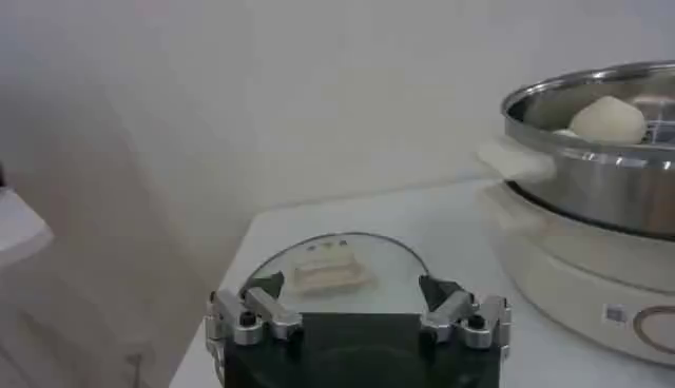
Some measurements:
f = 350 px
- Along the viewing direction, how far away is pixel (590, 246) (millimeters)? Answer in a sentence.
- The distance between the camera and pixel (590, 246) comes out to 305 millimetres.
- Report the depth value at pixel (638, 271). (in millimeters) Answer in a sentence.
- The distance between the camera and pixel (638, 271) comes out to 287 millimetres.
- How far is pixel (653, 330) from me, looking through this camera (millimeters)? Answer in a sentence.
- Along the camera's viewing axis, pixel (653, 330) is 303 millimetres out.
